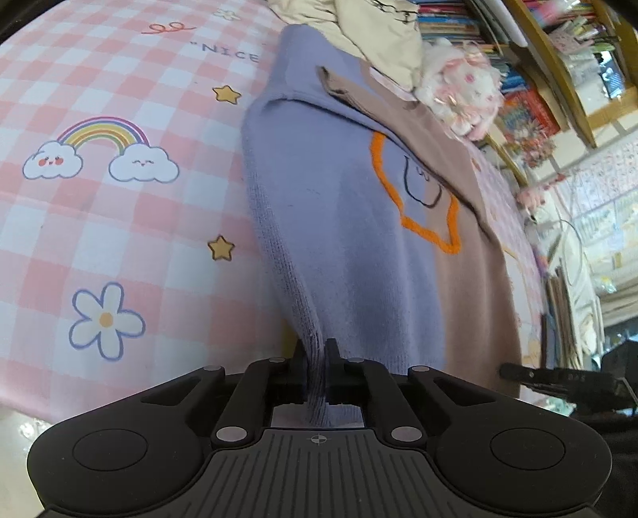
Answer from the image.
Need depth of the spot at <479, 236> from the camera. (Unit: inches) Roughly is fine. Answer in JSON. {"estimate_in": 14}
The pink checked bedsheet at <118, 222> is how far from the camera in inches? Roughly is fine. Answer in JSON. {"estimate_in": 5}
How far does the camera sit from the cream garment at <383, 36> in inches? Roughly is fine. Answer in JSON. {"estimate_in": 16}
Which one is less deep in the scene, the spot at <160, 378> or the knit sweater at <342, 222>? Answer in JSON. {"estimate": "spot at <160, 378>"}
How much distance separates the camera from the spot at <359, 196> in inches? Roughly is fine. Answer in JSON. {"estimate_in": 9}
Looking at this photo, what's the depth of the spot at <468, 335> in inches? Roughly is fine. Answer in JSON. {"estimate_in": 10}
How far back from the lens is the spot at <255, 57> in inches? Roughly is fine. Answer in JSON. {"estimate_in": 10}
